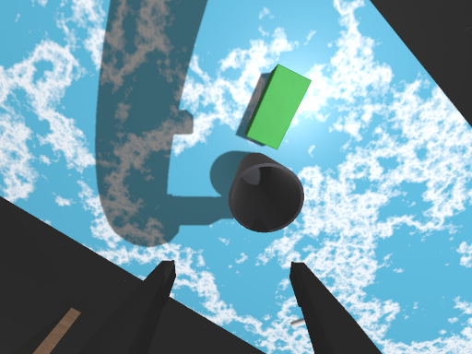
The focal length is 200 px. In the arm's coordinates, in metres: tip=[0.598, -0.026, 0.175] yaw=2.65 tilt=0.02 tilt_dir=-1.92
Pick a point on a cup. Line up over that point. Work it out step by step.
Cup: at (265, 194)
Going straight down, the gripper lands at: (234, 188)
Offset right in the image ≈ 0.041 m
Offset up in the image ≈ 0.007 m (measured parallel to the ground, though from here the point appears below the landing spot)
Image right, in the arm's axes = (cos(yaw), sin(yaw)) = (cos(2.65), sin(2.65)) = (-0.882, 0.472)
Image up, in the arm's axes = (-sin(yaw), cos(yaw)) = (-0.472, -0.882)
Move = offset right × image right + offset up × image up = 0.041 × (-0.882, 0.472) + 0.007 × (-0.472, -0.882) = (-0.039, 0.013) m
New position = tip + move = (0.598, -0.026) + (-0.039, 0.013) = (0.559, -0.013) m
Distance to move = √((-0.039)² + 0.013²) = 0.041 m
Lined up to begin with (within 0.02 m)? 0.041 ≥ 0.02, so no
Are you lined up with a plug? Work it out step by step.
Plug: at (298, 323)
Going straight down, the gripper lands at: (234, 188)
Offset right in the image ≈ 0.127 m
Offset up in the image ≈ -0.270 m
Image right, in the arm's axes = (cos(yaw), sin(yaw)) = (cos(2.65), sin(2.65)) = (-0.882, 0.472)
Image up, in the arm's axes = (-sin(yaw), cos(yaw)) = (-0.472, -0.882)
Move = offset right × image right + offset up × image up = 0.127 × (-0.882, 0.472) + (-0.270) × (-0.472, -0.882) = (0.015, 0.298) m
New position = tip + move = (0.598, -0.026) + (0.015, 0.298) = (0.613, 0.272) m
Distance to move = √(0.015² + 0.298²) = 0.298 m
Lined up (within 0.02 m)? 0.298 ≥ 0.02, so no
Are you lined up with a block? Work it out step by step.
Block: at (277, 106)
Going straight down, the gripper lands at: (234, 188)
Offset right in the image ≈ 0.045 m
Offset up in the image ≈ 0.117 m
Image right, in the arm's axes = (cos(yaw), sin(yaw)) = (cos(2.65), sin(2.65)) = (-0.882, 0.472)
Image up, in the arm's axes = (-sin(yaw), cos(yaw)) = (-0.472, -0.882)
Move = offset right × image right + offset up × image up = 0.045 × (-0.882, 0.472) + 0.117 × (-0.472, -0.882) = (-0.095, -0.082) m
New position = tip + move = (0.598, -0.026) + (-0.095, -0.082) = (0.503, -0.108) m
Distance to move = √((-0.095)² + (-0.082)²) = 0.125 m
Lined up (within 0.02 m)? 0.125 ≥ 0.02, so no
